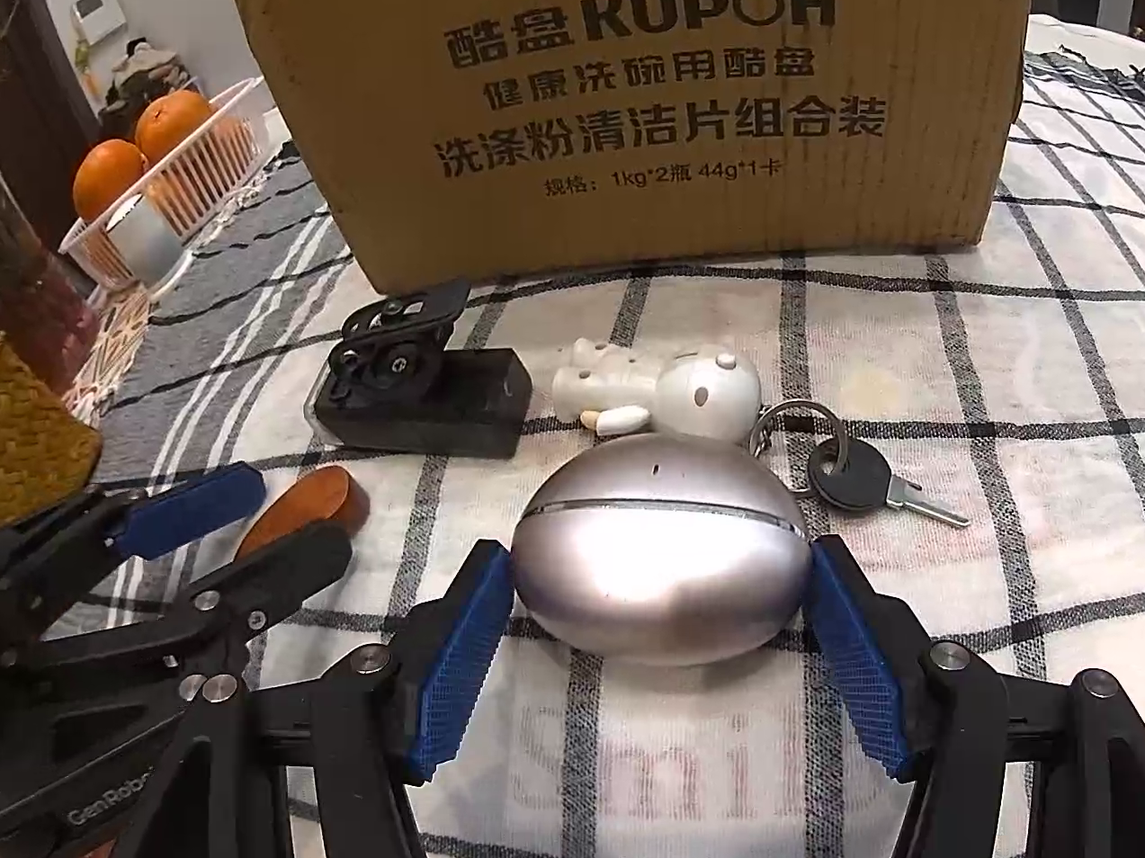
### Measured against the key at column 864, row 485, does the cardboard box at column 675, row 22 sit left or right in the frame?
left

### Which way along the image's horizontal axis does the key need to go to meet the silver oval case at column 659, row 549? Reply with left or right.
left

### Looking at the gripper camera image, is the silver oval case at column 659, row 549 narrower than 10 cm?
yep

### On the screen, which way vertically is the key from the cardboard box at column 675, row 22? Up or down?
down

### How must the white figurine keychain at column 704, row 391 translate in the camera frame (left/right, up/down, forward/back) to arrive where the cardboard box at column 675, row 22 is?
left 0.6 cm, then up 9.3 cm, then back 0.8 cm

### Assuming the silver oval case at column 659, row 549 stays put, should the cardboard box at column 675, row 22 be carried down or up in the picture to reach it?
down

